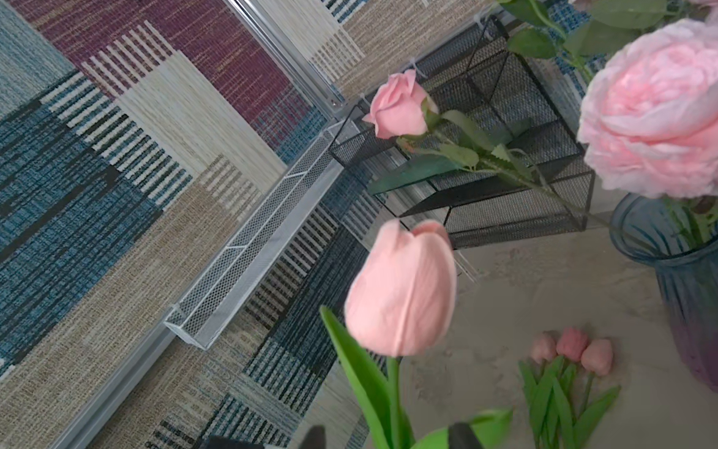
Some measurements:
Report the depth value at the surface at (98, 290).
24.4 in
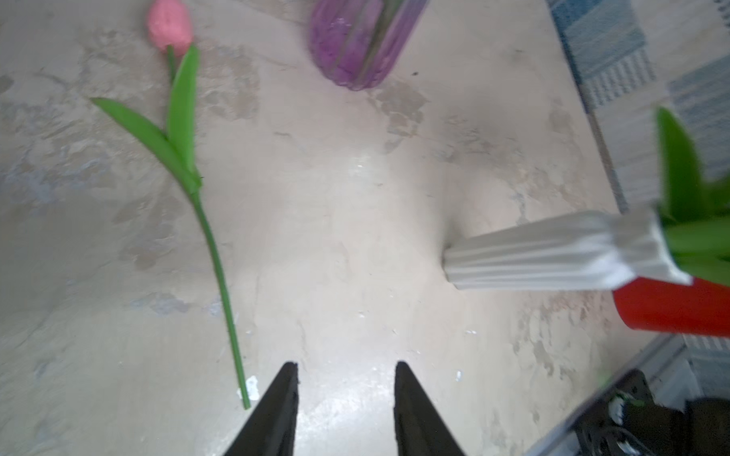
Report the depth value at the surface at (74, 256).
7.1 in
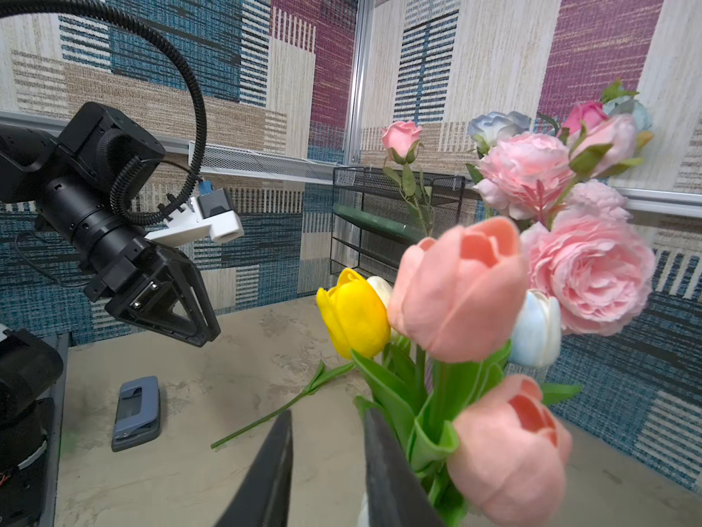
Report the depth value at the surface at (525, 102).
23.7 in
